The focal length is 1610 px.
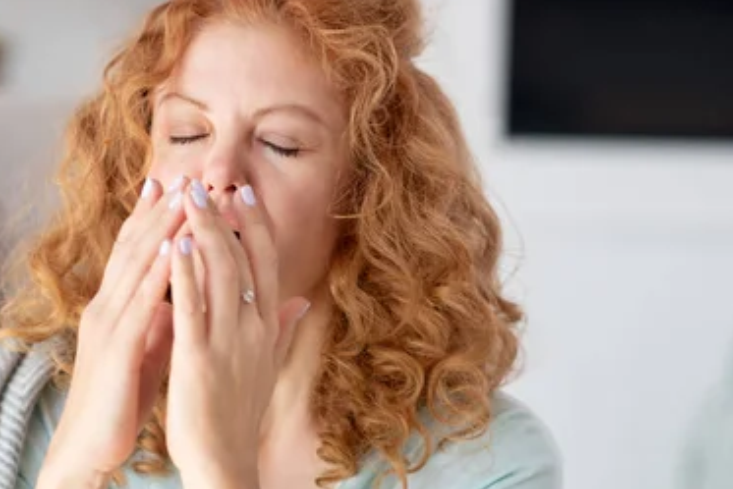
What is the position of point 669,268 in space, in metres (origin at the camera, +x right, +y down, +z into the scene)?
(0.79, 0.06, 4.25)

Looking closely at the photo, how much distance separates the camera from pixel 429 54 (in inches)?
152

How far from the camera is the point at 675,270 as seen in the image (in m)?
4.25

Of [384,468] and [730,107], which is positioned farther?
[730,107]

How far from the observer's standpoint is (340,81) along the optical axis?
1.41 metres

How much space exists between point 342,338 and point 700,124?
300cm

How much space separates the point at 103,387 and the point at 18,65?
3332mm

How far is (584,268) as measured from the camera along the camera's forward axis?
4.23m

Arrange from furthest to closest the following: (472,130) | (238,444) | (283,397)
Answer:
(472,130)
(283,397)
(238,444)

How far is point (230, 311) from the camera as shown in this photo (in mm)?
1250

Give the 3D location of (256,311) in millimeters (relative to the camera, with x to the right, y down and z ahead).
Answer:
(-88, 53, 1278)

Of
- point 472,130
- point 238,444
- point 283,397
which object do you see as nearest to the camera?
point 238,444

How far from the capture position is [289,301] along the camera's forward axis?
4.49 feet

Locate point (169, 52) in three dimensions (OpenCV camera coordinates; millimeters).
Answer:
(-174, -171, 1419)

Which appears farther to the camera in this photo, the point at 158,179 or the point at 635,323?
the point at 635,323

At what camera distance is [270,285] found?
51.0 inches

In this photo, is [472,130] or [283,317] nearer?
[283,317]

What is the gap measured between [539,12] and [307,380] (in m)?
2.91

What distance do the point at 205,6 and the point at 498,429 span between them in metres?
0.46

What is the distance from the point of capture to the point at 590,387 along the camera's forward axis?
4254 mm

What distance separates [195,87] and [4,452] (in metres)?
0.36

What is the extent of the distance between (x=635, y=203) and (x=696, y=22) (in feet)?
1.70

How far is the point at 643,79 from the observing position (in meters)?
4.32
